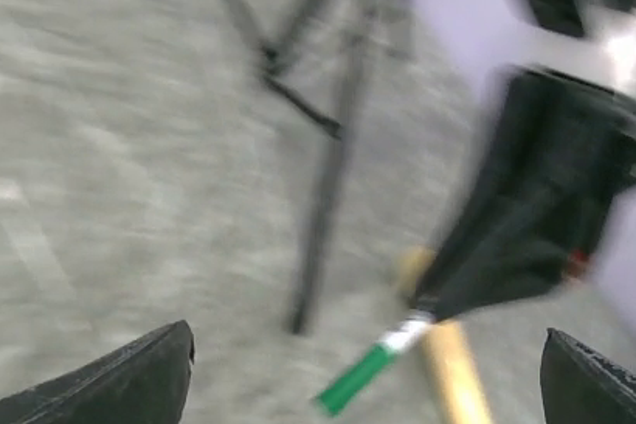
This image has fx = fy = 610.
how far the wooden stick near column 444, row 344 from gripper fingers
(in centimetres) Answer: 39.7 centimetres
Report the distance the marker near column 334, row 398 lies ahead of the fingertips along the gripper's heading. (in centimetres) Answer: 3.8 centimetres
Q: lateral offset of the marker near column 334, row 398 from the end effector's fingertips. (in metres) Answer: 0.017 metres left
